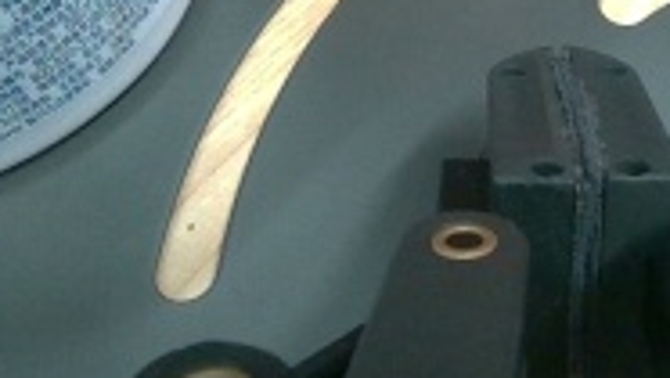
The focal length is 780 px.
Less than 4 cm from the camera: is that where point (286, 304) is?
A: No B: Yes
A: No
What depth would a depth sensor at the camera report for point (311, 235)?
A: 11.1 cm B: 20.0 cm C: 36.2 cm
A: 11.1 cm
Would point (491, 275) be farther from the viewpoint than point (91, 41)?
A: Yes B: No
B: No
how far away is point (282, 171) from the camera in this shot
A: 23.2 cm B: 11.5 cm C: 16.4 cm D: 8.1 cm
B: 11.5 cm
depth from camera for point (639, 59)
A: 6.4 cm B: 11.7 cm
B: 11.7 cm
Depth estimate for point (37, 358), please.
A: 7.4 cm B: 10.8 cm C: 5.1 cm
B: 10.8 cm
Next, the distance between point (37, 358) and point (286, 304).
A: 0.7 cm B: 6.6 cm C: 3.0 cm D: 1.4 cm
C: 3.0 cm
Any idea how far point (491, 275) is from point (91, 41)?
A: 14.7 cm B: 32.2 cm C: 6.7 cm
C: 6.7 cm
